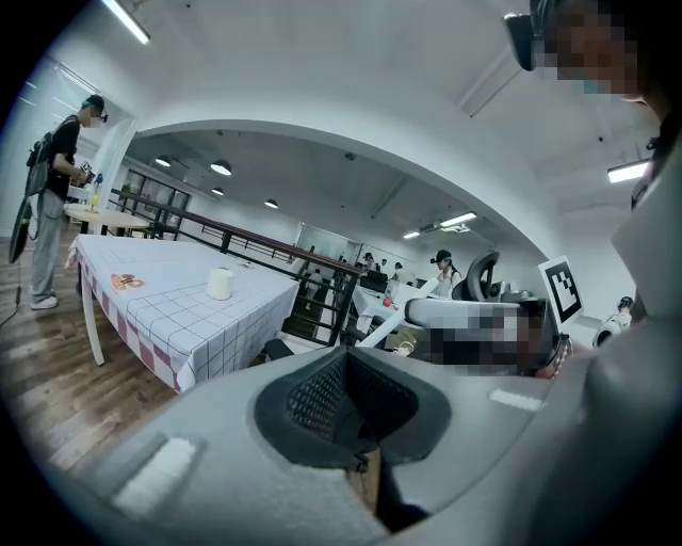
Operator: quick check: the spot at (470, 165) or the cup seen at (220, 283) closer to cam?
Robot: cup seen at (220, 283)
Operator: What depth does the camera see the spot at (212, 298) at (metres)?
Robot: 0.458
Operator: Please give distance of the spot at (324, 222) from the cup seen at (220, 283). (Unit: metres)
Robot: 5.373
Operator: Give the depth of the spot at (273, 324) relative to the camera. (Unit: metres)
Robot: 0.821
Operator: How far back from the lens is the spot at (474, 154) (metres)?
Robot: 1.328
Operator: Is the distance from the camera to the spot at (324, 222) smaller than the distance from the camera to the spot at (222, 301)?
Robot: no
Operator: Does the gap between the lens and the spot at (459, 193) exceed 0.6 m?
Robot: yes
